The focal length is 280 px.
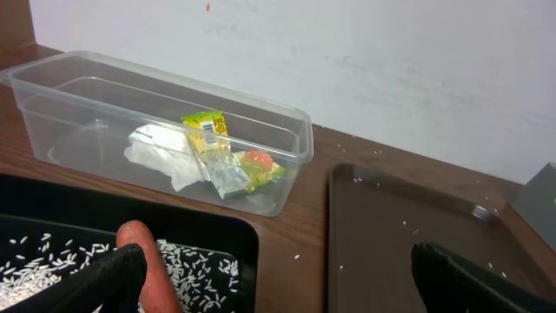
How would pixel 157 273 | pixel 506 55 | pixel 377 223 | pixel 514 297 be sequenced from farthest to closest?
pixel 506 55 → pixel 377 223 → pixel 157 273 → pixel 514 297

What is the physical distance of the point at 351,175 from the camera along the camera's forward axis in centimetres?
46.9

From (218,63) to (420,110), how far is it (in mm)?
434

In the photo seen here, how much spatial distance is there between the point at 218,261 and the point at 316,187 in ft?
0.647

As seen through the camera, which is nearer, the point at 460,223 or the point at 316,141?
the point at 460,223

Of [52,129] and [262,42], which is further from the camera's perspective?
[262,42]

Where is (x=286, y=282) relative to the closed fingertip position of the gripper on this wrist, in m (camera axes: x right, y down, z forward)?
(0.007, 0.088, 0.180)

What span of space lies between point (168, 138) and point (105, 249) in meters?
0.115

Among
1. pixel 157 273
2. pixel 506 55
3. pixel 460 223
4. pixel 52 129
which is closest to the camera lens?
pixel 157 273

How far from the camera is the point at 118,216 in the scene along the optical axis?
0.260m

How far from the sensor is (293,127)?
0.399 m

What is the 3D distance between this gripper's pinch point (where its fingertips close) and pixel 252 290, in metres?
0.157

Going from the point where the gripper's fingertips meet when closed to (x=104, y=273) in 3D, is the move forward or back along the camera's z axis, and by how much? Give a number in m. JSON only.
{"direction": "back", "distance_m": 0.022}

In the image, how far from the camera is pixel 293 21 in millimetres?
528

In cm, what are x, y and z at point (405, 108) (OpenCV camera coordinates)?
(26.4, -10.3, 59.3)

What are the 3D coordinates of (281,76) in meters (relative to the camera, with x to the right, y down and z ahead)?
(0.002, -0.167, 0.581)

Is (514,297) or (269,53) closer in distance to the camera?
(514,297)

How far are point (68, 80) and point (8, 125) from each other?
0.093m

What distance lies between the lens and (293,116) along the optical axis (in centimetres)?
39.6

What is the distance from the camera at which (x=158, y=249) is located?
0.240 meters

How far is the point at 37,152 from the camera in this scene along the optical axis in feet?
1.017

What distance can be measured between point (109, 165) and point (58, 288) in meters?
0.287

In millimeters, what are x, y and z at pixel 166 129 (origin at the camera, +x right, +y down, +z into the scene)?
(-112, -27, 277)

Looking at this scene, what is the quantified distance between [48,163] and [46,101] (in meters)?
0.085

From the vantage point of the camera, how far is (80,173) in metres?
0.318

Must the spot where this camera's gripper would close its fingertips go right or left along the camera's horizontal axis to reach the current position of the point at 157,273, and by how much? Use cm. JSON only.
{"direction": "left", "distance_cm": 9.4}

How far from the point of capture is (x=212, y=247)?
0.917ft
